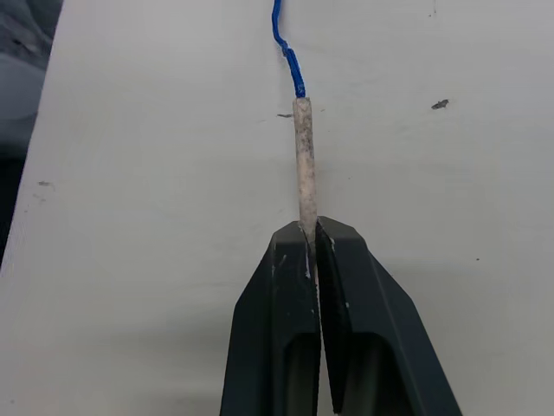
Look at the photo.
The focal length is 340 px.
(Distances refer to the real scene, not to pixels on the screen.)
Prompt: What's the length of the vector from the spot at (15, 245) to the spot at (196, 260)?
Response: 6.7 cm

Prompt: From where this photo was taken, how far away is the spot at (380, 201)?
Response: 11.8 cm

Prompt: Estimate the camera's range to the spot at (196, 260).
Response: 11.6 cm

Prompt: As seen in the photo, which lies farther from the camera: the spot at (344, 250) or the spot at (215, 214)?
Response: The spot at (215, 214)

Prompt: So how far away from us is the spot at (260, 212) in this picture?
Response: 11.7 cm

Prompt: At what distance from the camera does the spot at (15, 245) appear?
Response: 12.0 cm

